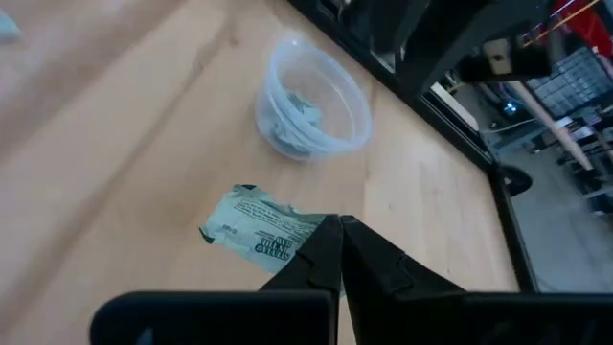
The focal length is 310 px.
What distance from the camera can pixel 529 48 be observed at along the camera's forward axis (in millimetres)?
182

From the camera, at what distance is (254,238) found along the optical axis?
11.1cm

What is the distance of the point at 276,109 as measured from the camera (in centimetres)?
22.9

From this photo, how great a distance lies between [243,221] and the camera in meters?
0.112

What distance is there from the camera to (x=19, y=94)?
0.163 m

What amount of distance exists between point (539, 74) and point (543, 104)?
2576 millimetres

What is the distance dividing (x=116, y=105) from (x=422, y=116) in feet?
1.432

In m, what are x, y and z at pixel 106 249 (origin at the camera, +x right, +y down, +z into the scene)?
(-0.102, 0.038, 0.155)

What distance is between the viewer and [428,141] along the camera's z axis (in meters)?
0.476

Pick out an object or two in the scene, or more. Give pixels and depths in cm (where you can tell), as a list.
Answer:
- packet [268, 235]: 11.1 cm
- clear cup [311, 96]

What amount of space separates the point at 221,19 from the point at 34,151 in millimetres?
207

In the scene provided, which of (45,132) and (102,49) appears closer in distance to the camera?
(45,132)

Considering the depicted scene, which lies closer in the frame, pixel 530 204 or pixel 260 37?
pixel 260 37

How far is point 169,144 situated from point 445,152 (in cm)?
43.1

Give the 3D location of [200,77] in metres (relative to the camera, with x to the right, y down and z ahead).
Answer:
(-0.087, -0.078, 0.248)

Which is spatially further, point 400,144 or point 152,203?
point 400,144

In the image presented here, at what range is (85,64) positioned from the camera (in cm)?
19.3

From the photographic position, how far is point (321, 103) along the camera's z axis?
303 mm
